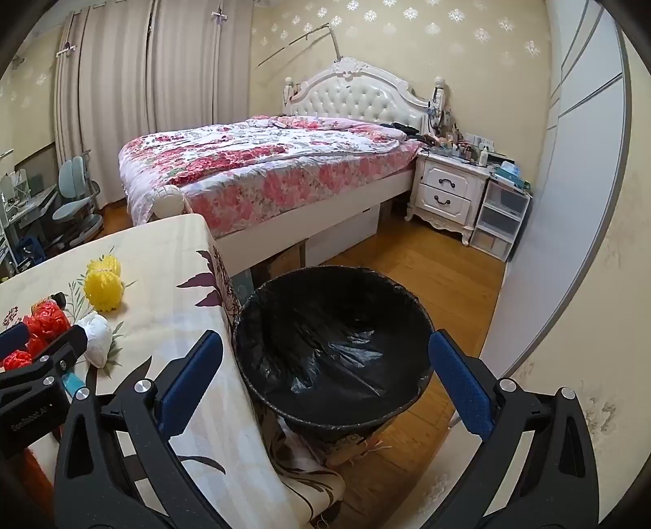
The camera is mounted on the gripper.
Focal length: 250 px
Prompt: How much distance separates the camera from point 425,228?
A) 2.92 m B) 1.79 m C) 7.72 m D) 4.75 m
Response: B

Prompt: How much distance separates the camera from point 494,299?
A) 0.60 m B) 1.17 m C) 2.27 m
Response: B

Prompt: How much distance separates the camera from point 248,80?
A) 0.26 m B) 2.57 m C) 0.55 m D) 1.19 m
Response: B

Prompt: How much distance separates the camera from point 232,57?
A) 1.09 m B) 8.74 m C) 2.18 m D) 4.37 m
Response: C

